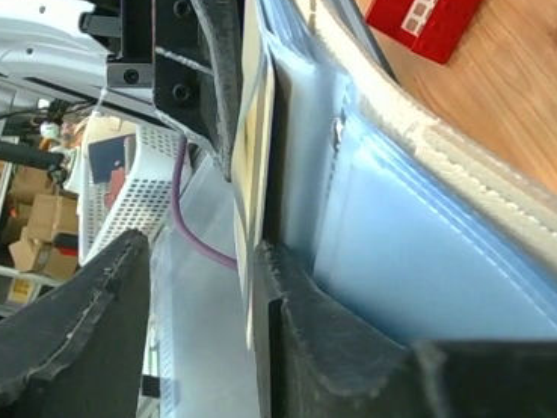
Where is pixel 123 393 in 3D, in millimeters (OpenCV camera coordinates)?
(-28, 33, 116)

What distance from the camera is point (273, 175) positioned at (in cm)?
14.6

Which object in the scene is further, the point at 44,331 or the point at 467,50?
the point at 467,50

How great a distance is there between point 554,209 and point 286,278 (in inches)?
1.83

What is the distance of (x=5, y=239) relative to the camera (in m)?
4.045

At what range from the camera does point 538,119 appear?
0.407 m

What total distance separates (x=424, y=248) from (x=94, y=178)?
1.089 metres

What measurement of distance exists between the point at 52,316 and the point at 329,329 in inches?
1.60

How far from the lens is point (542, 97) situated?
16.06 inches

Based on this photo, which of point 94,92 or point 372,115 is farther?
point 94,92

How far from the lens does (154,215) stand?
989 millimetres

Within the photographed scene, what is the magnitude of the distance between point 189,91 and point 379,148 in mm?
123

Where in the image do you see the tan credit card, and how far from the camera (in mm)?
(252, 132), 155 mm

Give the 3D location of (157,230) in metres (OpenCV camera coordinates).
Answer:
(-0.193, 0.033, 1.022)

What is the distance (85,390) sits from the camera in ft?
0.285

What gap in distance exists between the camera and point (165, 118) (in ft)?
0.740

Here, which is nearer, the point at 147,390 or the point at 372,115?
the point at 372,115

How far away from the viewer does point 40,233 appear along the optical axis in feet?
13.161
